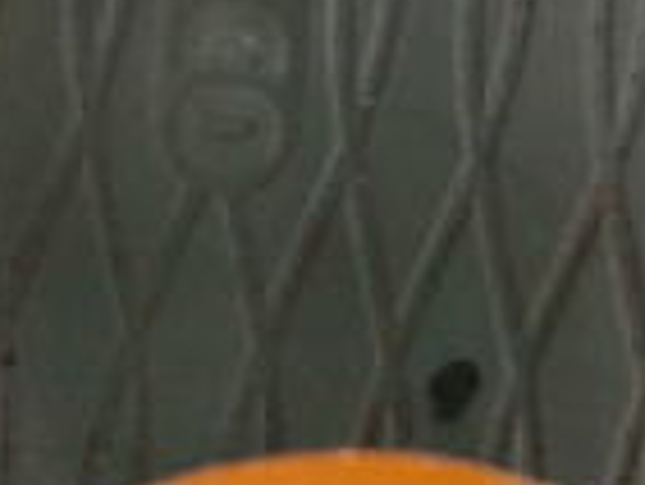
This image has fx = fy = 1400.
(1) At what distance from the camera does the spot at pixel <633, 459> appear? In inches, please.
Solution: It's about 4.0 in away.
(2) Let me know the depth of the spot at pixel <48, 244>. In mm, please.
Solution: I'd say 109 mm.
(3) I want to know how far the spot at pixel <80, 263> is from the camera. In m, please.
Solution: Roughly 0.108 m from the viewpoint.
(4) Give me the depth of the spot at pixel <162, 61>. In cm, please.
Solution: Around 10.8 cm.
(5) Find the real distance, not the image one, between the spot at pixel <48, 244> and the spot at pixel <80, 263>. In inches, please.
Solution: Looks like 0.1 in.
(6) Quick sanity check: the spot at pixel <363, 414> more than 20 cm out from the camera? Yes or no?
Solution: no
